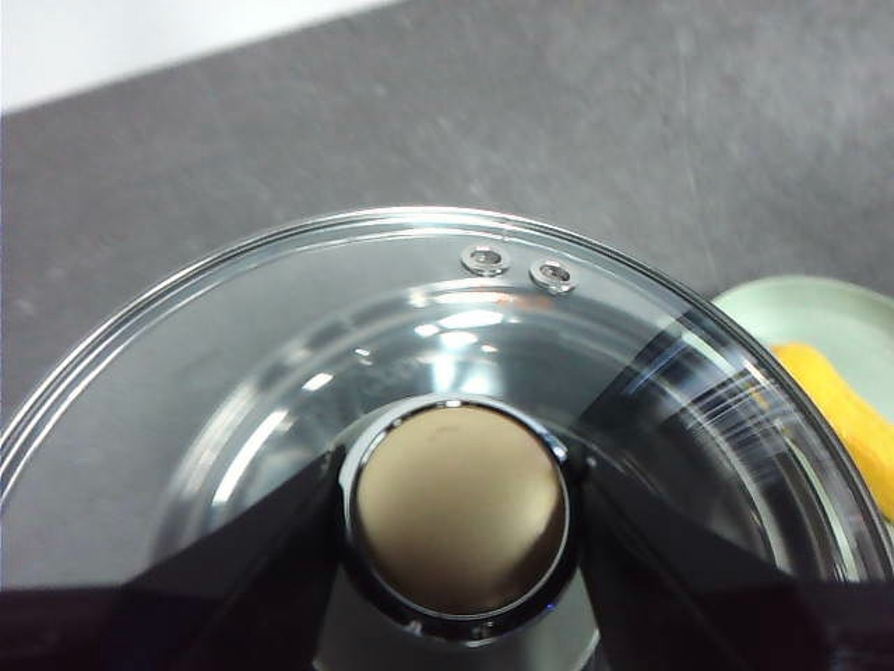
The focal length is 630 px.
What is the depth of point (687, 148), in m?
0.549
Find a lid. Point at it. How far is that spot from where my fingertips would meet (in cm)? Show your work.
Where the fingertips would meet: at (457, 464), depth ≈ 13.3 cm
Lid: at (228, 376), depth ≈ 16.9 cm
Ahead = object depth - fingertip depth = 16.9 - 13.3 = 3.6 cm
Right of the fingertips ≈ -6.1 cm
Down from the fingertips ≈ -1.6 cm
Total distance = √(ahead² + right² + down²) = √(3.6² + (-6.1)² + (-1.6)²) = 7.3 cm
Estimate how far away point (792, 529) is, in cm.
15.3
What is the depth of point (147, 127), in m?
0.552
